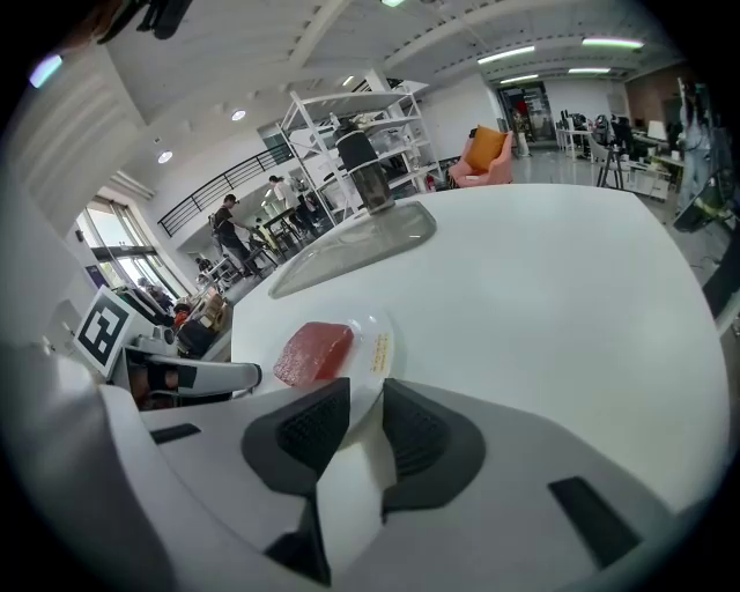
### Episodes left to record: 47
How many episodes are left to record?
47 episodes

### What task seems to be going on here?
The gripper seems to be handling food on a table.

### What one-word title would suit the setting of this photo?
Workshop

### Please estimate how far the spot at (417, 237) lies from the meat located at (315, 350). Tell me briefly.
Best guess: 20 centimetres.

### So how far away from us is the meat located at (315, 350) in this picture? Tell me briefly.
Looks like 14 centimetres.

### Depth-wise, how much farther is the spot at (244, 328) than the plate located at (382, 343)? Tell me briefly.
Estimated 17 centimetres.

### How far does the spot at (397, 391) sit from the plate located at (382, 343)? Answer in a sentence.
My estimate is 5 centimetres.

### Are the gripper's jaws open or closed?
Slightly open

